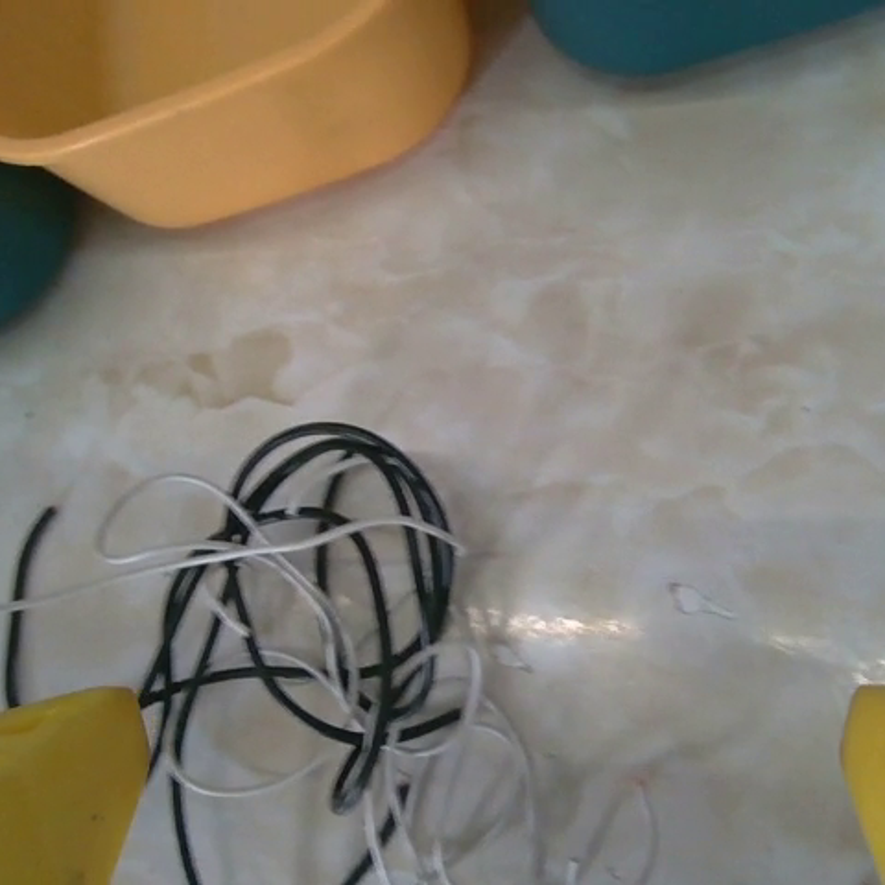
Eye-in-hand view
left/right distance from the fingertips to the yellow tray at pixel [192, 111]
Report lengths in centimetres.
left 7.8

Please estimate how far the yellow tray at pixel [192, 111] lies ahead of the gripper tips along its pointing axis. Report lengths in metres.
0.140

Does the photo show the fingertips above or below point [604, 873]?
above

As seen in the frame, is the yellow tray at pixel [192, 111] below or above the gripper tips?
above

